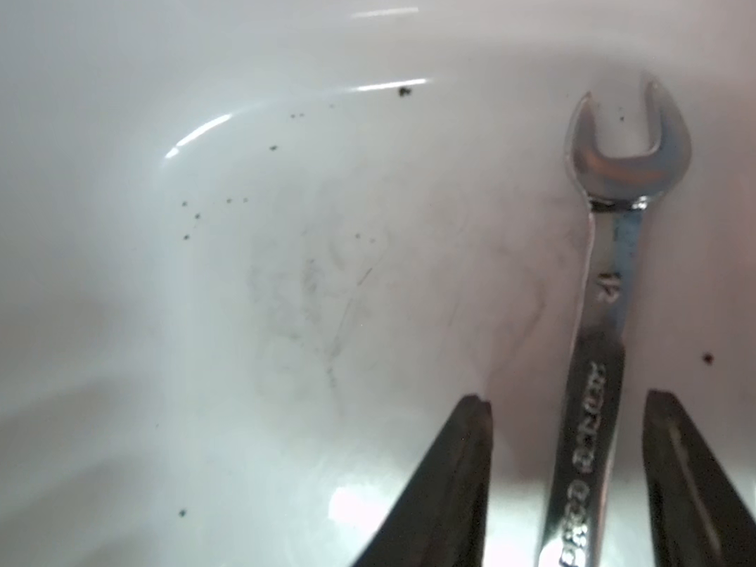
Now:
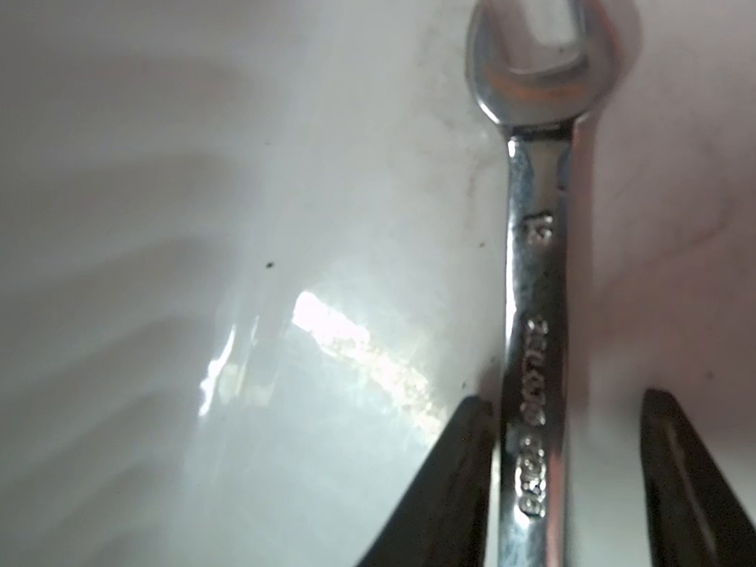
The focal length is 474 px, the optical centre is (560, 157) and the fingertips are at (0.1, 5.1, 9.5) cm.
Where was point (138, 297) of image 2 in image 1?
out of view
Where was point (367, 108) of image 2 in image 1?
[225, 356]
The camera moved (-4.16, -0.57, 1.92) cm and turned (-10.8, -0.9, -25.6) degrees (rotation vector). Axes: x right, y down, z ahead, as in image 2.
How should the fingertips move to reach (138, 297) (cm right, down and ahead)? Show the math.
In image 1: out of view, so can't triangulate
Depth ≈ 8.9 cm
Right of the camera = (x - centre x) · depth / focal length = (138 - 560) · 8.9 / 474 = -7.9 cm
Down from the camera = (y - centre y) · depth / focal length = (297 - 157) · 8.9 / 474 = 2.6 cm
From the fingertips = (right, down, depth) - fingertips = (-7.9, 2.6, 8.9) - (0.1, 5.1, 9.5) = (-8.0, -2.5, -0.6) cm
If I closed now, would that point be between the fingertips? no
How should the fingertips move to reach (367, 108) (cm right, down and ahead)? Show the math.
In image 1: (225, 356)
Lens distortion: small
Corrected for the turn = (225, 356) rotated by (10.8, 0.9, 25.6) degrees = (214, 107)
Disparity in x = 214 - 367 = -153 px
Pixels from centre = 214 - 560 = -346 px
Depth = (focal length · move right - pixels from centre · move ahead) / disparity = (474 · (-4.16) - (-346) · 1.92) / (-153) = (-1971.84 - (-664.32)) / (-153) = -1307.52 / (-153) = 8.5 cm
Right of the camera = (x - centre x) · depth / focal length = (367 - 560) · 8.5 / 474 = -3.5 cm
Down from the camera = (y - centre y) · depth / focal length = (108 - 157) · 8.5 / 474 = -0.9 cm
From the fingertips = (right, down, depth) - fingertips = (-3.5, -0.9, 8.5) - (0.1, 5.1, 9.5) = (-3.6, -6.0, -1.0) cm
If I closed now, would that point be between the fingertips? no
